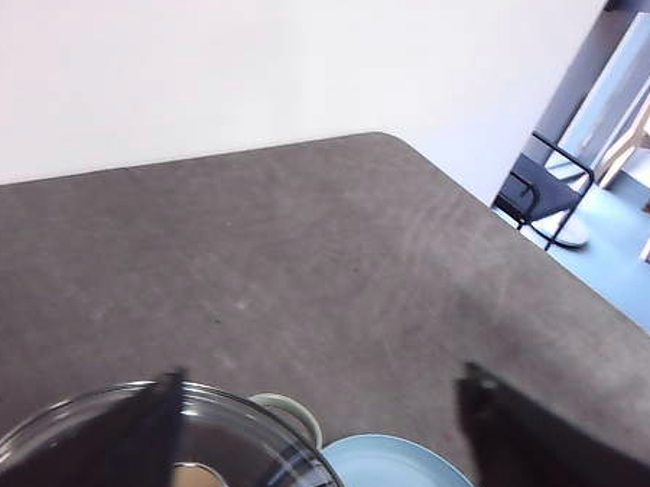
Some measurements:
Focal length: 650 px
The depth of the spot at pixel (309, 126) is 44 in.
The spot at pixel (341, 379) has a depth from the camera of 28 in.
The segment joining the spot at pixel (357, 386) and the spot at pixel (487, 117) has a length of 40 in.
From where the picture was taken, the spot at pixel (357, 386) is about 28 in away.
